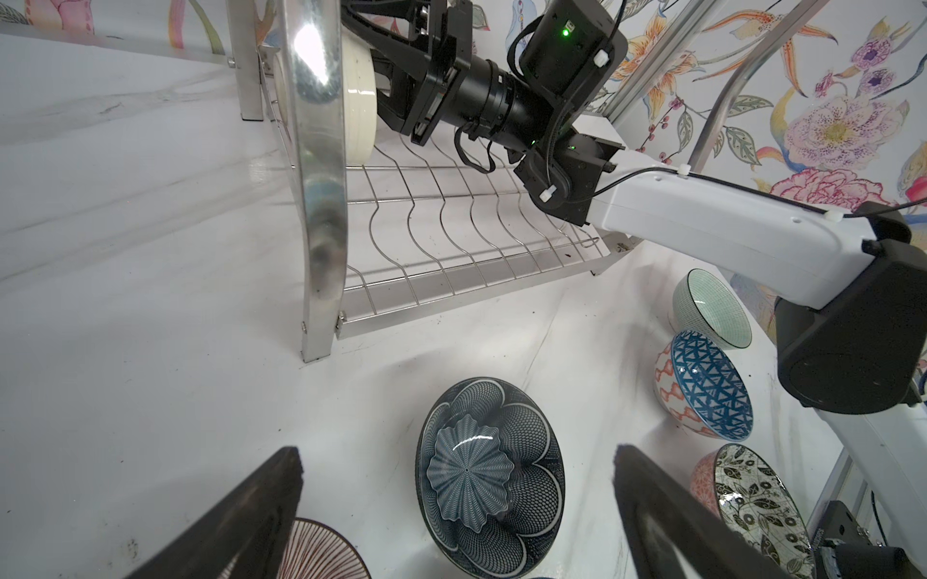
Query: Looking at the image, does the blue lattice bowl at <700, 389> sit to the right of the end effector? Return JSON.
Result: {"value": true}
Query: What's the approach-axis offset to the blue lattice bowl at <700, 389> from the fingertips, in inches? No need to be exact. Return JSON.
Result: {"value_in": 10}
